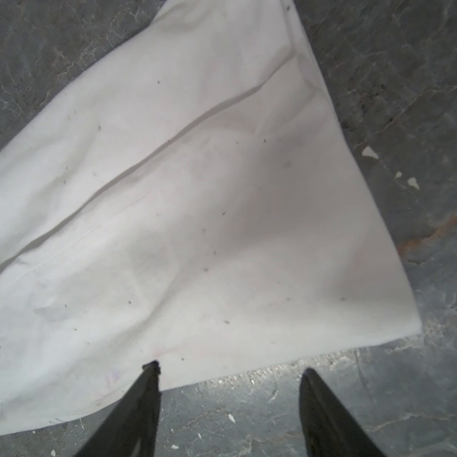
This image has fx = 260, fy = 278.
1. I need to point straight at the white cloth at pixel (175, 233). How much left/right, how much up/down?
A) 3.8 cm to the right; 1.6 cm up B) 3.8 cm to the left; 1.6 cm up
B
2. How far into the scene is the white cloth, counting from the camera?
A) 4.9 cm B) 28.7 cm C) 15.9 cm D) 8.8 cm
C
